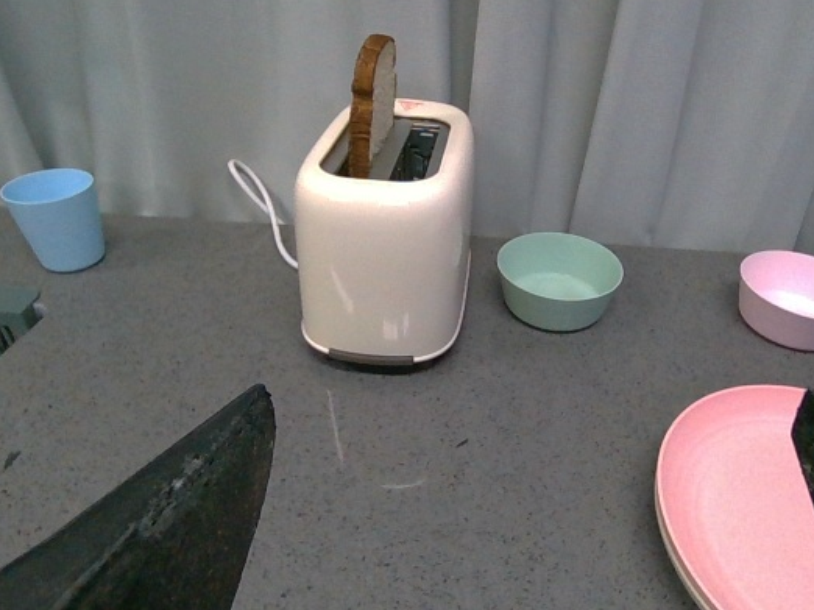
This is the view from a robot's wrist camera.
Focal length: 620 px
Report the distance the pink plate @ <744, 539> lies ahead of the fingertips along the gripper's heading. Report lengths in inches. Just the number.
7.2
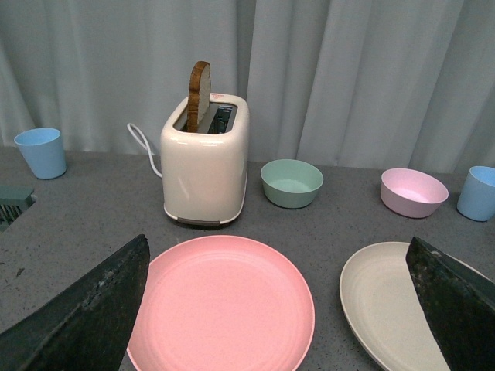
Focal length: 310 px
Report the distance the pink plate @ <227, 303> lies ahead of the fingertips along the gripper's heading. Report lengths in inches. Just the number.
7.6
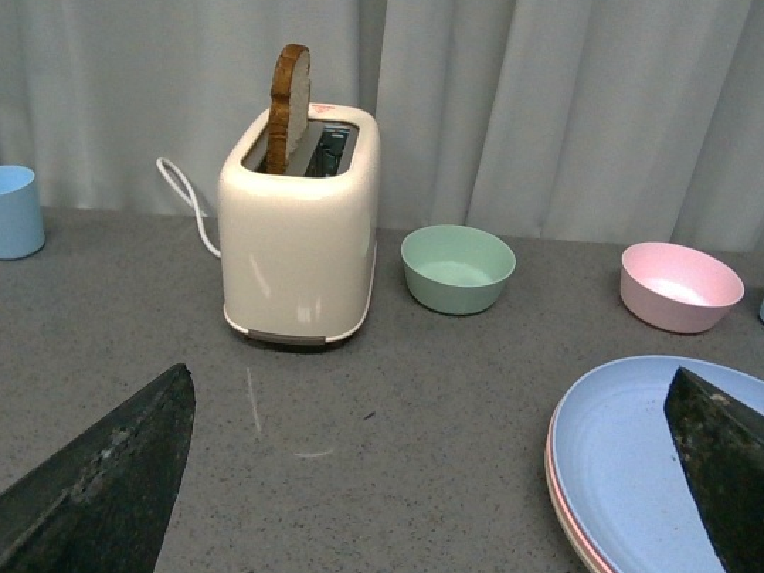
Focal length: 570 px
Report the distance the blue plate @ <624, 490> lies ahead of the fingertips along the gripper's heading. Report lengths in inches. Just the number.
7.7
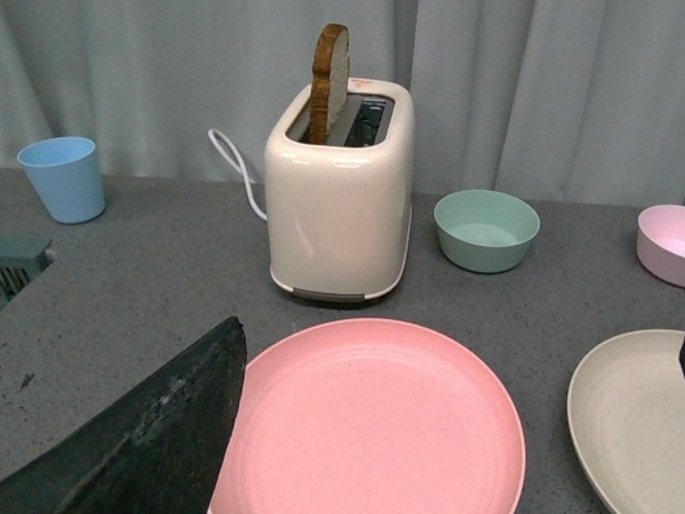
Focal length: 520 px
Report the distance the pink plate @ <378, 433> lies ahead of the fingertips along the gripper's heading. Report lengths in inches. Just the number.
7.6
